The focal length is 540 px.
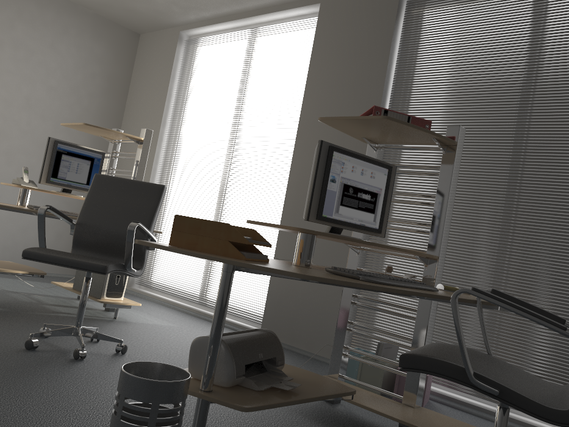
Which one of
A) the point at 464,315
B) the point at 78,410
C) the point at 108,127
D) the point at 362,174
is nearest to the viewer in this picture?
the point at 78,410

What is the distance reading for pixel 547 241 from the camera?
128 inches

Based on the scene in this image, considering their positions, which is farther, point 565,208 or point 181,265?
point 181,265

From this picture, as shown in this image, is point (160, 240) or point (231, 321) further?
point (160, 240)

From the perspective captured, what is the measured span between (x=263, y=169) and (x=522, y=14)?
251cm

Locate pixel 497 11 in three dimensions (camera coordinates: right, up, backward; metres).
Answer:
(1.47, 1.39, -3.69)

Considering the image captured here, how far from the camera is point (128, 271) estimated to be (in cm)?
316

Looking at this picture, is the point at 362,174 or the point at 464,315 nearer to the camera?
the point at 362,174

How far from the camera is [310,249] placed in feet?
7.36

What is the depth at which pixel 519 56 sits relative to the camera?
139 inches

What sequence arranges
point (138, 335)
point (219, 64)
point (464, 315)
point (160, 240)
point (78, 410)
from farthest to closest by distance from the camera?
point (160, 240), point (219, 64), point (138, 335), point (464, 315), point (78, 410)

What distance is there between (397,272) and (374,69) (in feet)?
5.22

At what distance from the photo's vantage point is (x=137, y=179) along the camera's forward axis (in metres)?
4.58

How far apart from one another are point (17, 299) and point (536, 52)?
423cm

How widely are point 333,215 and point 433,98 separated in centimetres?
184

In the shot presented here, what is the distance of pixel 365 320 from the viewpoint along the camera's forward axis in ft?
13.1

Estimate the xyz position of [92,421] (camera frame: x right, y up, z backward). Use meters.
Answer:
(-0.75, -0.81, -2.13)

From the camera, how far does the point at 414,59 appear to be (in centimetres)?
406

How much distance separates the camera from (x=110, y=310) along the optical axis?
452 cm

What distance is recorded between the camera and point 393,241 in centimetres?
393

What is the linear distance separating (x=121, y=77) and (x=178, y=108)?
1021 mm

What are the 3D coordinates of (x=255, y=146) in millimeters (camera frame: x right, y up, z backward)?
(-275, 642, -5195)

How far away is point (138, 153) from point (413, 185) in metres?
2.31
